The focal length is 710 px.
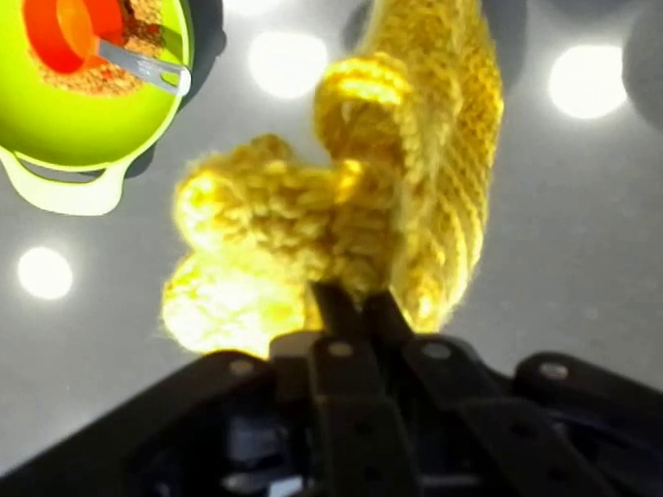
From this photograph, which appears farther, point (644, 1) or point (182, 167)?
point (182, 167)

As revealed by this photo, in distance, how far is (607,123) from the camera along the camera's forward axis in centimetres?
56.3

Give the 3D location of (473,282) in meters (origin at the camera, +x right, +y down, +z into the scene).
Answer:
(0.118, 0.029, 0.629)

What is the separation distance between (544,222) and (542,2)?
172 mm

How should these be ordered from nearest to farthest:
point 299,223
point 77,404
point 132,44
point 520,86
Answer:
point 299,223, point 132,44, point 520,86, point 77,404

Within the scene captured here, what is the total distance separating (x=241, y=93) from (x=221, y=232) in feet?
1.330

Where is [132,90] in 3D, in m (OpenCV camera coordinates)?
(-0.154, -0.123, 0.534)

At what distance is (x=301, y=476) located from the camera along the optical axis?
125 millimetres

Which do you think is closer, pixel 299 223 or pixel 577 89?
pixel 299 223

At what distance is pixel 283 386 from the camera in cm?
12.5

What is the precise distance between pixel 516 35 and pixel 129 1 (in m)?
0.279

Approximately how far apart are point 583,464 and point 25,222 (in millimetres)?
605

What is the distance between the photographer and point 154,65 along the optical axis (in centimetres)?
45.7

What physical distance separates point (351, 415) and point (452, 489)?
0.64 inches

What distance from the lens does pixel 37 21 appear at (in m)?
0.497

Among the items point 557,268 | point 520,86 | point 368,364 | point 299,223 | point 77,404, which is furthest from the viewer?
point 77,404

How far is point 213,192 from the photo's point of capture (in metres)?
0.170

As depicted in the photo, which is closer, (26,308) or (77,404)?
(26,308)

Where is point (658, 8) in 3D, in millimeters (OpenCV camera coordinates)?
(219, -164, 525)

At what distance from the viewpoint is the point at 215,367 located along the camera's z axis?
11.7 centimetres

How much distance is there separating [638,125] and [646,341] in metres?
0.197

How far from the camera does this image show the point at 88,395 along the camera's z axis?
27.93 inches

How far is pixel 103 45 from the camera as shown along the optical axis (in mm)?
469
